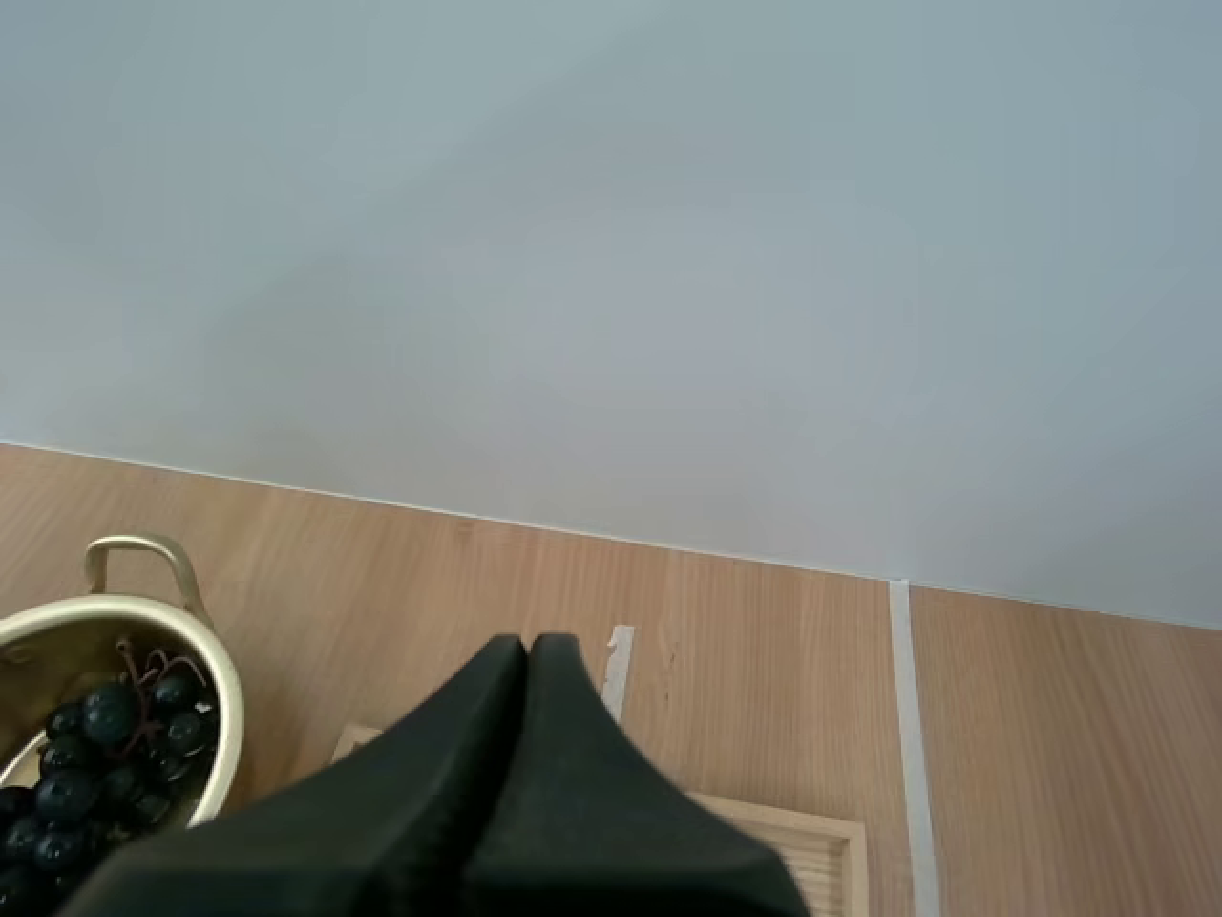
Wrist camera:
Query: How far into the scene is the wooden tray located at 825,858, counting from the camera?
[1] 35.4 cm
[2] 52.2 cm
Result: 1
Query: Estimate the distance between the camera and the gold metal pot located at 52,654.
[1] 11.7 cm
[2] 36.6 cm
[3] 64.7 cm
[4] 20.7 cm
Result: 2
